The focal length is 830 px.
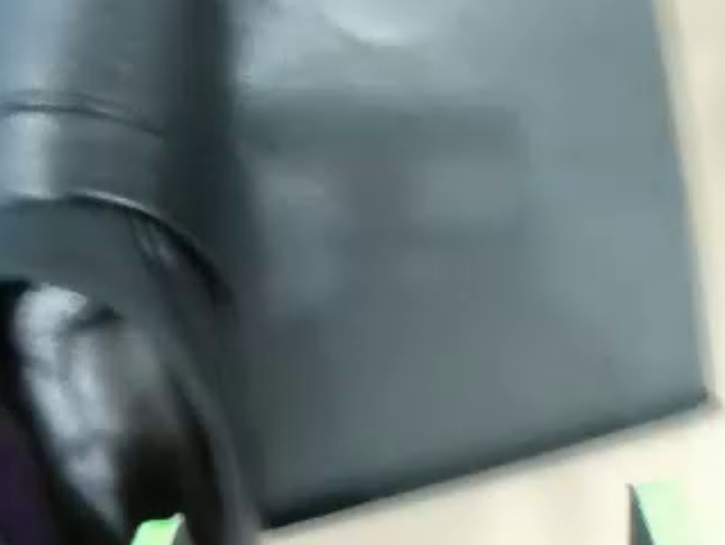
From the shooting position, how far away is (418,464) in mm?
259

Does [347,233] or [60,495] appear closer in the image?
[60,495]

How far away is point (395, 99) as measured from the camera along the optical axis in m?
0.241

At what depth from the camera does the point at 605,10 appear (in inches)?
9.31

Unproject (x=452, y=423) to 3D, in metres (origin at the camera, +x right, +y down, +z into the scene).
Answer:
(0.028, 0.048, 0.258)

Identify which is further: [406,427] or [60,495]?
[406,427]

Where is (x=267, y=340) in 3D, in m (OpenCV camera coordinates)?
(-0.029, 0.021, 0.254)

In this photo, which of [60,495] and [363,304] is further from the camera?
[363,304]

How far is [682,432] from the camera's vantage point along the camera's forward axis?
32.6cm

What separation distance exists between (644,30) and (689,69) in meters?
0.102

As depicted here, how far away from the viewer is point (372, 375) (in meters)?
0.256

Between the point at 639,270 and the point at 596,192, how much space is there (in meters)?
0.029

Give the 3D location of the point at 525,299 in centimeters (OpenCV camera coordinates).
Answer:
(5.1, 0.8, 25.4)

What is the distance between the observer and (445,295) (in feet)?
0.829

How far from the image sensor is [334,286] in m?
0.252

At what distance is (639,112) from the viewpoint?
9.62 inches

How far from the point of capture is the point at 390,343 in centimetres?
25.5

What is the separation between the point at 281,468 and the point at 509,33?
0.503ft

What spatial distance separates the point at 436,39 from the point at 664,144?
7.9 cm

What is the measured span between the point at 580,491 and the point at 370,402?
12.2 cm
